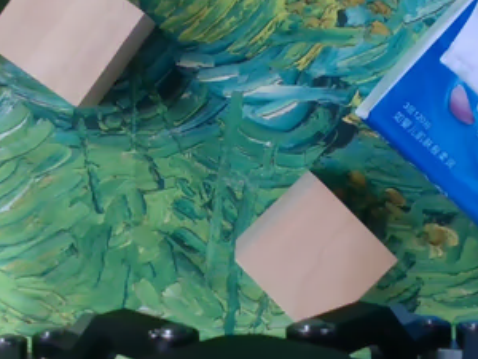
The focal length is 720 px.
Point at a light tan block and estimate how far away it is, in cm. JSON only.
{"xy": [311, 254], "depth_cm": 36.9}
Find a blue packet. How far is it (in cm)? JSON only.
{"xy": [438, 125], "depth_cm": 38.3}
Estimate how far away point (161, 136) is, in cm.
42.4
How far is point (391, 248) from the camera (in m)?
0.426
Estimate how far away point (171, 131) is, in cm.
42.5
